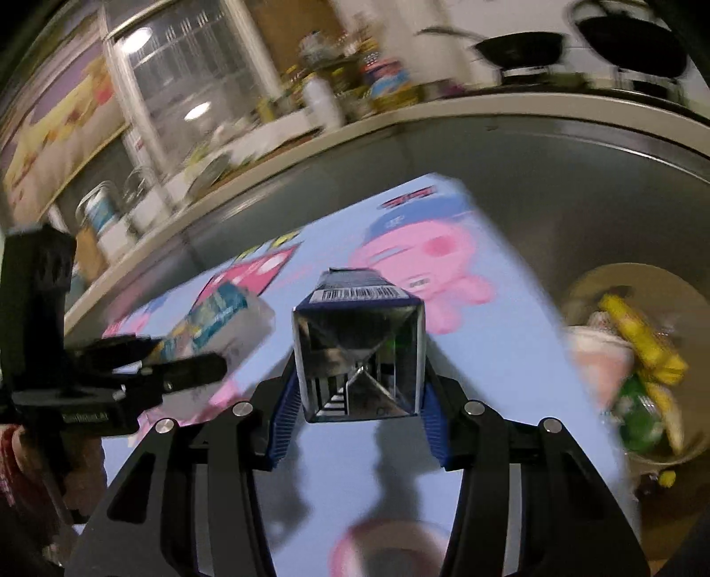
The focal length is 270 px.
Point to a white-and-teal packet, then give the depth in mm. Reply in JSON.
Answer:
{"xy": [222, 320], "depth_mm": 151}

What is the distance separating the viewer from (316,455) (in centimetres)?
15.5

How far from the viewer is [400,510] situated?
0.11m

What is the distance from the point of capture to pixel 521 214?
0.53 m

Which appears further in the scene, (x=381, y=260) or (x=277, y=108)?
(x=277, y=108)

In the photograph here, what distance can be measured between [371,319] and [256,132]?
126.9 cm

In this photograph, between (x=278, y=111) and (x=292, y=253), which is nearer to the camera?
(x=292, y=253)

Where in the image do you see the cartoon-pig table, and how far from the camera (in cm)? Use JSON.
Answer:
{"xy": [510, 355], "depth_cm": 15.0}

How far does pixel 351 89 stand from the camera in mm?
996

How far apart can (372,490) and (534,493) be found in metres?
0.10

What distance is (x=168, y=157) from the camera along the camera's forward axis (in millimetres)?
1012

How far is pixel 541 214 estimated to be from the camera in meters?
0.48

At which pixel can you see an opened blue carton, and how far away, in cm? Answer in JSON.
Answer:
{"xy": [357, 351], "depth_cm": 9.1}

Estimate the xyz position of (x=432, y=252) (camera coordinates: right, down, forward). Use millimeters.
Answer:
(75, -38, 261)

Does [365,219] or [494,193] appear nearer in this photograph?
[365,219]

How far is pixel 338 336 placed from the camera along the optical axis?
3.55 inches

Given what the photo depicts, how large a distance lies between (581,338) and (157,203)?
4.710 ft

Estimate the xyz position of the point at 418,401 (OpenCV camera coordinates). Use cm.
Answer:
(2.2, 4.0, 9.2)

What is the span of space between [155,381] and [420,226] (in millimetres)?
293

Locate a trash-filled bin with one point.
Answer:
(639, 369)

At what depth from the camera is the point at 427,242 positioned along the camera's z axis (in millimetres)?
277
